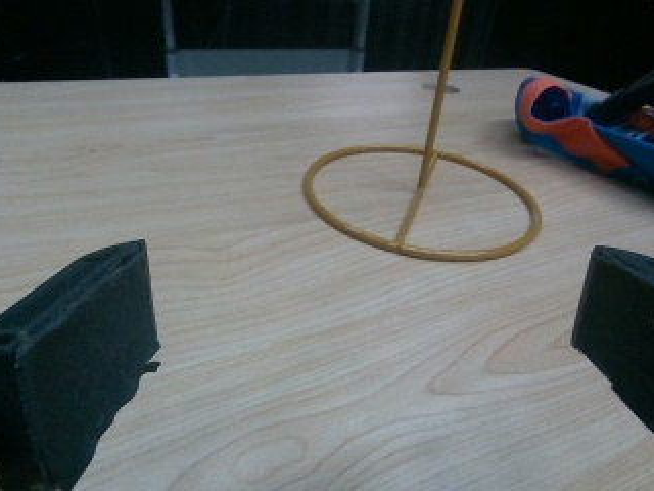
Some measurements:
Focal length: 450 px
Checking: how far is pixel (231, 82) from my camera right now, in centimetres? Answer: Around 52.0 centimetres
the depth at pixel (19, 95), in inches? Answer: Around 16.7 inches
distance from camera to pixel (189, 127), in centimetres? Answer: Around 38.7 centimetres
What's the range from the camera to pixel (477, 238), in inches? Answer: Around 10.5 inches
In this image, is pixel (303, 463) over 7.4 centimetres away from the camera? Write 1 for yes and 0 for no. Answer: 1
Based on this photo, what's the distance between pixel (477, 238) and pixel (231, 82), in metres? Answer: Around 0.374 metres
